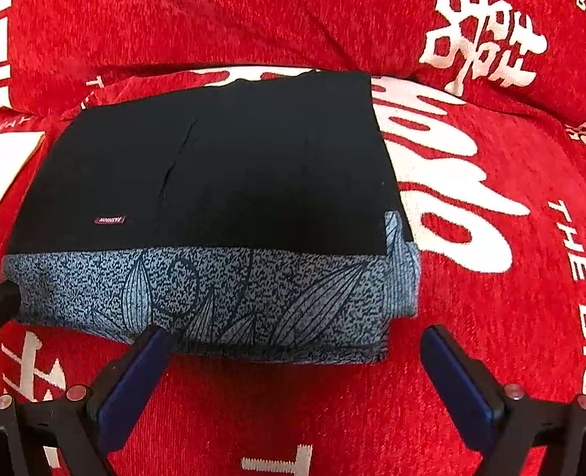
Query: 130 mm — is the raised roll at (302, 5) closer than that to the camera?
Result: no
Query: What's the depth of the spot at pixel (438, 29) in this frame in mm? Digits only.
Result: 267
Query: What's the z-distance of the spot at pixel (248, 431) from the camera in mm? Digits only.
Result: 145
Query: The raised roll at (302, 5) is how far from the spot at pixel (193, 343) in mm? Digits only.
Result: 344
Query: Estimate the camera's range to the spot at pixel (114, 88). Use mm. Digits only.
Result: 335
